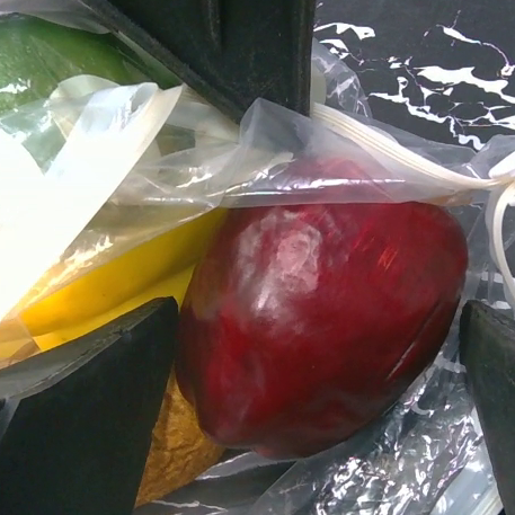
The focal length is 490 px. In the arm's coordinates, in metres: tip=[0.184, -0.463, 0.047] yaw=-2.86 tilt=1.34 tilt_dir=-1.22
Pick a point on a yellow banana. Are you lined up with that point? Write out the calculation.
Yellow banana: pixel (115, 283)
Going straight down, the gripper lands at: (318, 311)
Error right in the image ~ -0.044 m
Error up in the image ~ -0.001 m
Image right, in the arm's axes = (cos(yaw), sin(yaw)) = (cos(-2.86), sin(-2.86)) = (-0.961, -0.278)
Image up, in the arm's axes = (-sin(yaw), cos(yaw)) = (0.278, -0.961)
Move = error right * image right + error up * image up = -0.044 * (-0.961, -0.278) + (-0.001) * (0.278, -0.961) = (0.042, 0.013) m
Target = tip + move = (0.184, -0.463) + (0.042, 0.013) = (0.226, -0.450) m
Distance to move = sqrt(0.042**2 + 0.013**2) = 0.044 m
Lined up (within 0.02 m)? 0.044 >= 0.02, so no
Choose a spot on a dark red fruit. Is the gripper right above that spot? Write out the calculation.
Dark red fruit: pixel (318, 317)
Going straight down, the gripper lands at: (318, 311)
Error right in the image ~ 0.011 m
Error up in the image ~ -0.015 m
Image right, in the arm's axes = (cos(yaw), sin(yaw)) = (cos(-2.86), sin(-2.86)) = (-0.961, -0.278)
Image up, in the arm's axes = (-sin(yaw), cos(yaw)) = (0.278, -0.961)
Move = error right * image right + error up * image up = 0.011 * (-0.961, -0.278) + (-0.015) * (0.278, -0.961) = (-0.015, 0.011) m
Target = tip + move = (0.184, -0.463) + (-0.015, 0.011) = (0.169, -0.452) m
Distance to move = sqrt((-0.015)**2 + 0.011**2) = 0.019 m
Lined up (within 0.02 m)? 0.019 < 0.02, so yes
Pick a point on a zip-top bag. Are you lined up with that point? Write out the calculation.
Zip-top bag: pixel (60, 136)
Going straight down, the gripper lands at: (318, 311)
Error right in the image ~ -0.036 m
Error up in the image ~ 0.019 m
Image right, in the arm's axes = (cos(yaw), sin(yaw)) = (cos(-2.86), sin(-2.86)) = (-0.961, -0.278)
Image up, in the arm's axes = (-sin(yaw), cos(yaw)) = (0.278, -0.961)
Move = error right * image right + error up * image up = -0.036 * (-0.961, -0.278) + 0.019 * (0.278, -0.961) = (0.040, -0.008) m
Target = tip + move = (0.184, -0.463) + (0.040, -0.008) = (0.224, -0.471) m
Distance to move = sqrt(0.040**2 + (-0.008)**2) = 0.041 m
Lined up (within 0.02 m)? 0.041 >= 0.02, so no
